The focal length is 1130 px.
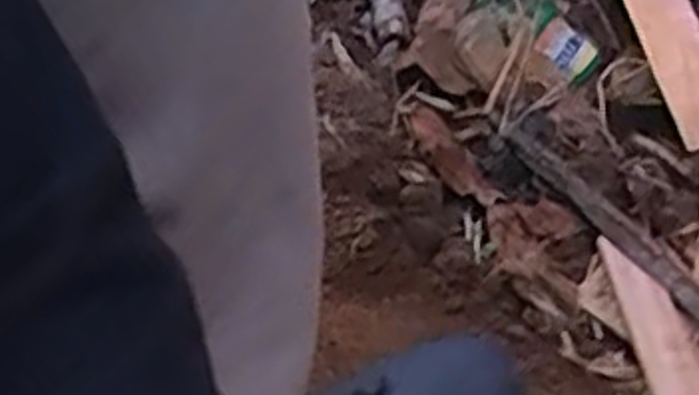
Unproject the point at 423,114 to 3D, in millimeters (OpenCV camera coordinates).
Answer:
(60, -67, 916)

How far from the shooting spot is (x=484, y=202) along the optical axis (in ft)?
2.852

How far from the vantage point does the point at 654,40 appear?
0.952 metres

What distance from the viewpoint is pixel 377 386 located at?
0.562 meters

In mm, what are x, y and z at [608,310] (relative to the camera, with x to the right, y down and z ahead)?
(187, 81, 800)

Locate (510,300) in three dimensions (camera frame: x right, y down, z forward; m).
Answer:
(0.111, 0.070, 0.767)

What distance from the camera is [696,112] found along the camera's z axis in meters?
0.914

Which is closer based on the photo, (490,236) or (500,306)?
(500,306)

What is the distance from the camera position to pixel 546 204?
86.4cm

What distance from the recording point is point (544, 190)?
2.865ft

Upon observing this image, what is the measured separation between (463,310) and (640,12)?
1.190ft

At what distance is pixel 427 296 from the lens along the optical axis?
75.0 centimetres

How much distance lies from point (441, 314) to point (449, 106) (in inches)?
9.98

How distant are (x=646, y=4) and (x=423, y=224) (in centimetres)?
32.5

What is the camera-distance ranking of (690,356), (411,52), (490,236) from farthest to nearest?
(411,52) > (490,236) > (690,356)

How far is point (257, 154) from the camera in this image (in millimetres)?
404

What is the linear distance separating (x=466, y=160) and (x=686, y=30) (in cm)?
22.5

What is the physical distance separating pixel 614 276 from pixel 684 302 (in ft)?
0.185

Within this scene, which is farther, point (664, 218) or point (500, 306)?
point (664, 218)

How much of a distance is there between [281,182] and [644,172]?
0.522 m

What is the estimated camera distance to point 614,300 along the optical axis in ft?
2.637

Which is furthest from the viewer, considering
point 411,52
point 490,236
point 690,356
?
point 411,52

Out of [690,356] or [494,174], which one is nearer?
[690,356]
